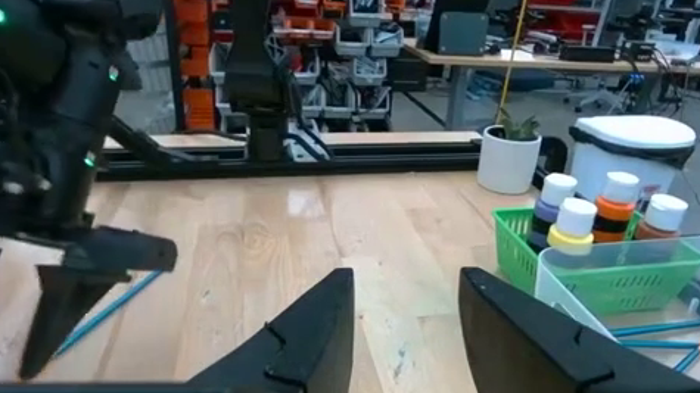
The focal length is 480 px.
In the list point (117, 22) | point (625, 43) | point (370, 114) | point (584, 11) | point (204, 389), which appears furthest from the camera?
point (584, 11)

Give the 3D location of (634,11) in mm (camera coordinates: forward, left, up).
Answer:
(3346, -2032, 1325)

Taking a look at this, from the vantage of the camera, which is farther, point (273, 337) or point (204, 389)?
point (273, 337)

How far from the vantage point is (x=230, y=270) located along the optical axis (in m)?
0.440

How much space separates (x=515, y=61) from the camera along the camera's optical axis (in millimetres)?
2170

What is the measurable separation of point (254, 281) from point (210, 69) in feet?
7.477

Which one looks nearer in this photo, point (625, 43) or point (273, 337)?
point (273, 337)

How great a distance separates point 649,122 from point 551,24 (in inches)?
116.92

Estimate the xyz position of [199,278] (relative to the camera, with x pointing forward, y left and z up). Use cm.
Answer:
(42.6, 13.4, -7.4)

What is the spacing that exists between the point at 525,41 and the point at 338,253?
2.485 meters

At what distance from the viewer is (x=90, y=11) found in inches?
10.64

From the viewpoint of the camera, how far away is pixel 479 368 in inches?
3.59

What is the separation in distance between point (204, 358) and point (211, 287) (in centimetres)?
8.5

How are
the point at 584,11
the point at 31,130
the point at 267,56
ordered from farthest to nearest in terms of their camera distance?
the point at 584,11 > the point at 267,56 > the point at 31,130

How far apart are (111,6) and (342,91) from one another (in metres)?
2.043

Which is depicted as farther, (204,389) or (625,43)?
(625,43)

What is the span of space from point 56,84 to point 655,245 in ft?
1.404

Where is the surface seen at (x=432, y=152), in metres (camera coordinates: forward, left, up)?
(0.714, -0.124, 0.066)

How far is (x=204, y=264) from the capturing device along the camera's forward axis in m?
0.448

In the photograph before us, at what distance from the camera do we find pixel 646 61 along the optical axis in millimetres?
2401

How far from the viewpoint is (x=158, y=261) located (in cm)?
28.2

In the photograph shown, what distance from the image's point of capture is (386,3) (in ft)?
6.995

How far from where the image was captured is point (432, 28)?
7.191 ft
